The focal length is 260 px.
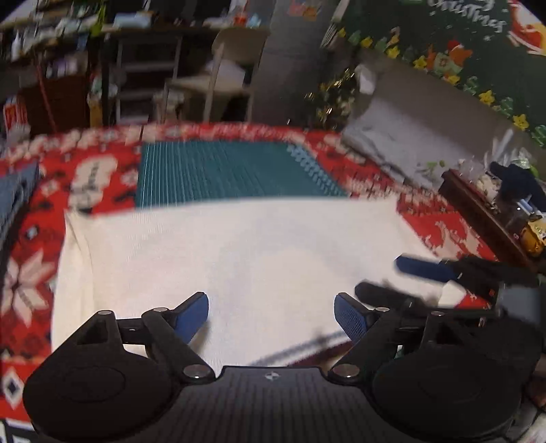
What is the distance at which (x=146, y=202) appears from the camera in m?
0.269

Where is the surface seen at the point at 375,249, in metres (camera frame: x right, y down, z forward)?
(0.122, 0.014, 0.287)

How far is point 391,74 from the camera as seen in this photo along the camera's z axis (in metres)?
1.127

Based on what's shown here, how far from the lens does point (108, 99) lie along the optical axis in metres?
1.115

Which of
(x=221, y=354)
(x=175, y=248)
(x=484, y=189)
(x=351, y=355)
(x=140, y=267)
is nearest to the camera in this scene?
(x=351, y=355)

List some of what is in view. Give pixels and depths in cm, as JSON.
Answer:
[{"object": "green cutting mat", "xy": [225, 173], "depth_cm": 34.8}, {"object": "cream knitted sweater", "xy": [238, 258], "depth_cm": 23.2}]

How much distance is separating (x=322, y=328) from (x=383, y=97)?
152.1cm

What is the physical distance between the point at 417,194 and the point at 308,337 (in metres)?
0.426

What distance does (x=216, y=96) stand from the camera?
0.974 metres

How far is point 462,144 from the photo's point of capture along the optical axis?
0.895 metres

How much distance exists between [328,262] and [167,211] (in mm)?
178

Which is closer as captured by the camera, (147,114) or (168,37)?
(168,37)

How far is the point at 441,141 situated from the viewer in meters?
1.003

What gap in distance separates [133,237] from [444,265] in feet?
0.931

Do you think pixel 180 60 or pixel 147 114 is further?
pixel 147 114

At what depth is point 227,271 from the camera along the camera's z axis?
8.62 inches

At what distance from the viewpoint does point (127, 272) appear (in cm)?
19.0

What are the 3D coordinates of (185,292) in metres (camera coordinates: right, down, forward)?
(-0.071, 0.044, 0.193)
